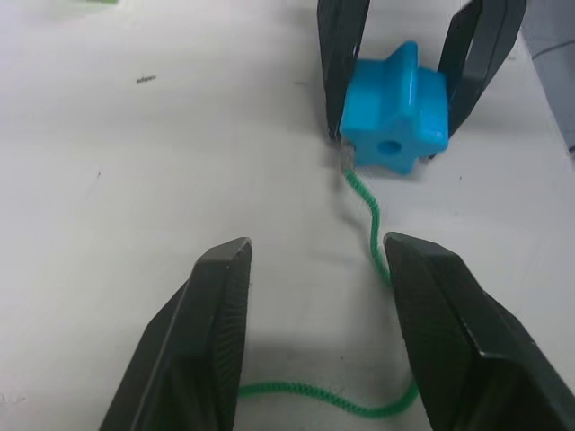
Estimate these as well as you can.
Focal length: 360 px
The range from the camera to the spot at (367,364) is 9.5 cm.
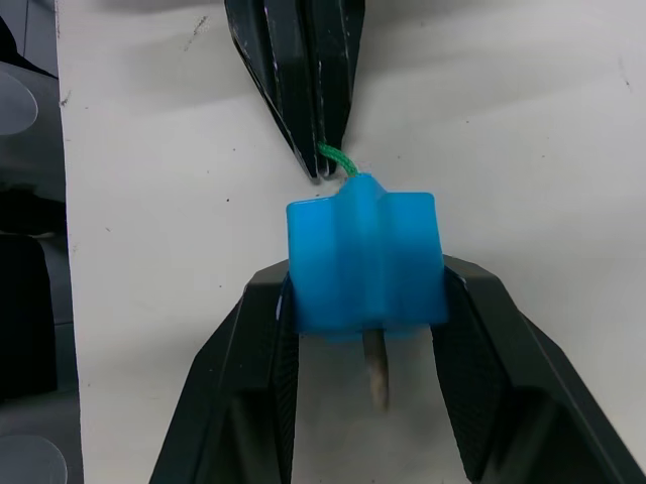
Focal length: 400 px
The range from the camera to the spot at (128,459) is 8.8 cm.
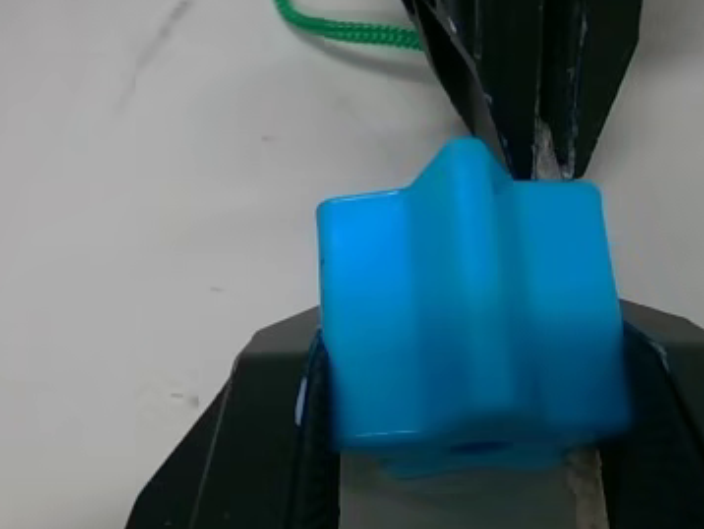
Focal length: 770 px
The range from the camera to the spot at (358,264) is 8.0 cm.
